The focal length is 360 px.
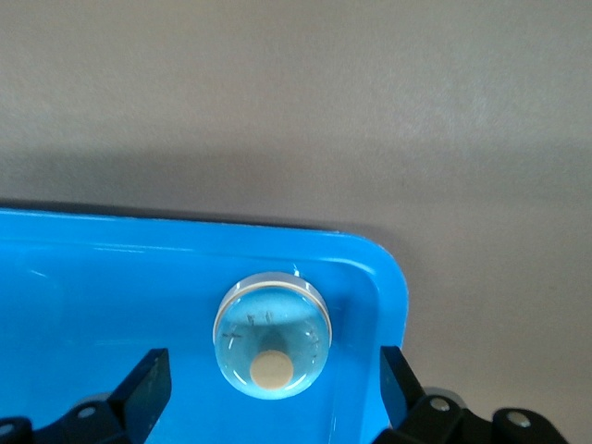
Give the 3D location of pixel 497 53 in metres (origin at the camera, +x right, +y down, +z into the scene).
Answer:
(0.100, -0.085, 0.178)

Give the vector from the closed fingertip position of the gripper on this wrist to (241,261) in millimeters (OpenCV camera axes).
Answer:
(-20, -39, 30)

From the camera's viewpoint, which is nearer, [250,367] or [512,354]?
[250,367]

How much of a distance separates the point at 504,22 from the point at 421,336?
0.565 ft

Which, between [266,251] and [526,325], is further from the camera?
[526,325]

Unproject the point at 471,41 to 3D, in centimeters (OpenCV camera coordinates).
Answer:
(8.6, -9.1, 17.6)

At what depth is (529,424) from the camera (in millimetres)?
92

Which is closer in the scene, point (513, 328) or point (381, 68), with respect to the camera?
point (381, 68)

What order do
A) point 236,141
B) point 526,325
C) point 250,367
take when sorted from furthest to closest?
point 526,325
point 236,141
point 250,367

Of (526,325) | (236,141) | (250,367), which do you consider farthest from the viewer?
(526,325)

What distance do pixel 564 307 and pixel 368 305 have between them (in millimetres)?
126

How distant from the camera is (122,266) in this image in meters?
0.194

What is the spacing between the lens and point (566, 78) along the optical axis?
182 mm

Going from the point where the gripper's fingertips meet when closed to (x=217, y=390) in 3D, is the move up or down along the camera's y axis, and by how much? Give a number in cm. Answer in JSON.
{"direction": "down", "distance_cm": 4.0}

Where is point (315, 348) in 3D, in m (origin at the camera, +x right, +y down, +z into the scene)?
(0.008, 0.060, 0.171)

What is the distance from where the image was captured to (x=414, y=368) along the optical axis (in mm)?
215

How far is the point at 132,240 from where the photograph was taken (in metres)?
0.163

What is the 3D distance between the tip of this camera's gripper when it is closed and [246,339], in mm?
15

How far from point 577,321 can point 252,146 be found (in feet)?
0.711

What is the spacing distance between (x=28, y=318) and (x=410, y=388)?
0.673ft

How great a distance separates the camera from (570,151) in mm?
190

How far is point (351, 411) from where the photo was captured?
0.197 metres

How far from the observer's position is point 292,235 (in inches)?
6.45

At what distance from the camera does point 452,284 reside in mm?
205

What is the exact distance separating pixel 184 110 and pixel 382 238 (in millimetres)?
123

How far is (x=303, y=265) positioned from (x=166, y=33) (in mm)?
135

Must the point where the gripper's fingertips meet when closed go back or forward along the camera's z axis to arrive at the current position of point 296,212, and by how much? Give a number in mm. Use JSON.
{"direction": "forward", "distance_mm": 29}
